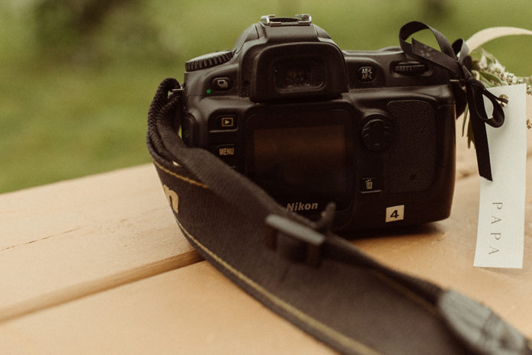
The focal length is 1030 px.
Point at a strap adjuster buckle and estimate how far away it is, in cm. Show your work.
Pixel: (294, 240)
Edges: (264, 222), (321, 256)
Apparent size = sqrt((321 - 264)^2 + (256 - 222)^2) = 66 px
True size: about 2.9 cm
Distance = focal length * true size / apparent size = 1030 * 2.9 / 66 = 45.3 cm
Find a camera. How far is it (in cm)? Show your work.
Pixel: (328, 123)
Edges: (185, 73), (454, 174)
Apparent size = sqrt((454 - 185)^2 + (174 - 73)^2) = 287 px
True size: about 13.8 cm
Distance = focal length * true size / apparent size = 1030 * 13.8 / 287 = 49.5 cm
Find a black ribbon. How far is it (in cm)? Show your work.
Pixel: (465, 82)
Edges: (417, 21), (490, 179)
Apparent size = sqrt((490 - 417)^2 + (179 - 21)^2) = 174 px
True size: about 8.7 cm
Distance = focal length * true size / apparent size = 1030 * 8.7 / 174 = 51.5 cm
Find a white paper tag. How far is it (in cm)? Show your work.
Pixel: (504, 186)
Edges: (498, 267), (514, 86)
Apparent size = sqrt((514 - 498)^2 + (267 - 86)^2) = 182 px
True size: about 9.1 cm
Distance = focal length * true size / apparent size = 1030 * 9.1 / 182 = 51.5 cm
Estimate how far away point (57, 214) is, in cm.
54.4
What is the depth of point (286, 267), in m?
0.46
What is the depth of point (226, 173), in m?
0.47
